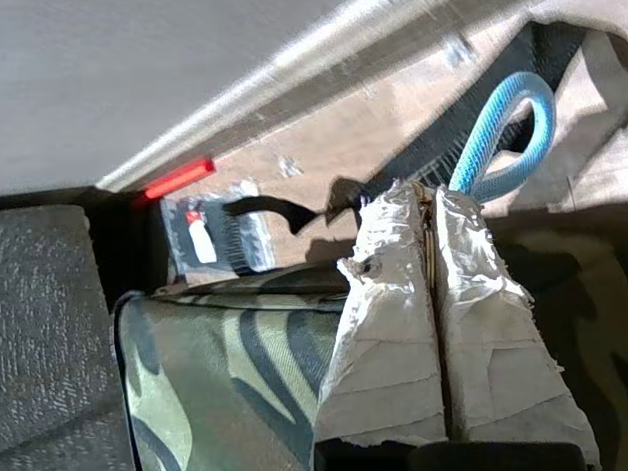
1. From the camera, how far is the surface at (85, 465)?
~61.0 cm.
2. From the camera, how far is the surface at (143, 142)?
~49.0 cm.
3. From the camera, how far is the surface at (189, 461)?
~29.2 cm.
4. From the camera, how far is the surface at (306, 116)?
~42.2 cm.
